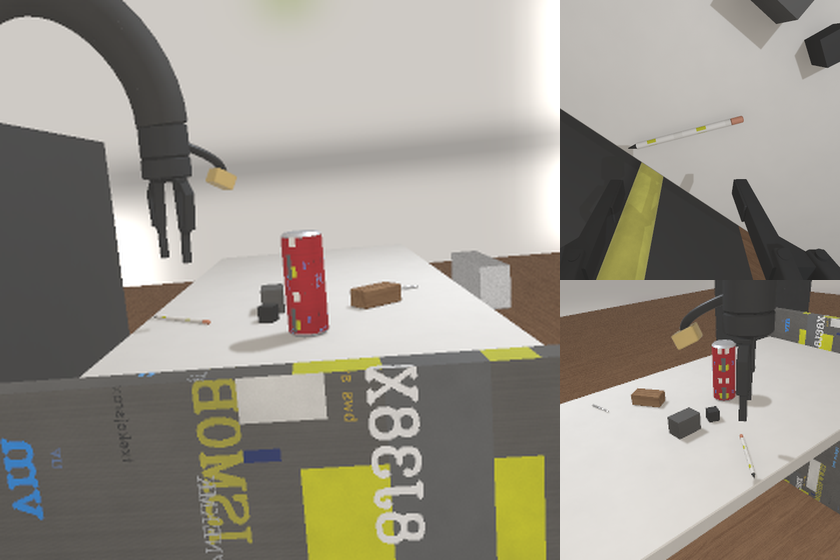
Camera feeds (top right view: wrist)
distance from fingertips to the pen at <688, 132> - 9 centimetres
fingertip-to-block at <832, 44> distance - 16 centimetres
